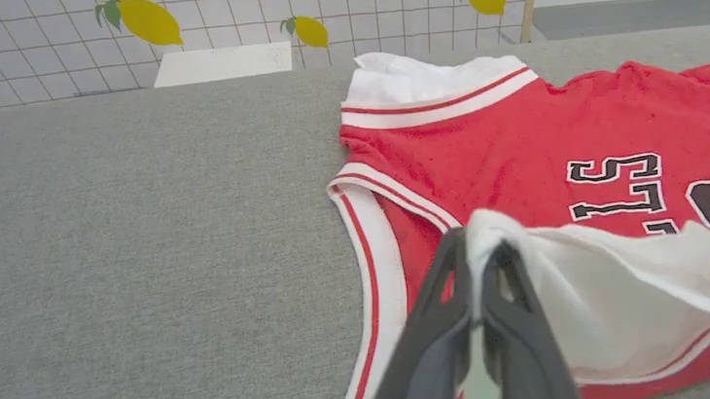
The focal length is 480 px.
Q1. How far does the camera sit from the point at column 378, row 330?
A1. ~23.5 cm

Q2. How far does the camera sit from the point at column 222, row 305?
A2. ~26.2 cm

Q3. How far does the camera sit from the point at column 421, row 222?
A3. ~27.3 cm

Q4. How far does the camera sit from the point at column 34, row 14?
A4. ~86.2 cm

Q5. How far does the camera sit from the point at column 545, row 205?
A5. ~27.4 cm

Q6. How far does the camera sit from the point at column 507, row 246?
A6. ~8.9 cm

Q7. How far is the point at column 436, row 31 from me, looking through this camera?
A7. ~92.8 cm

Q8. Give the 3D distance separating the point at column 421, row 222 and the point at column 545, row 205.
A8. ~7.7 cm

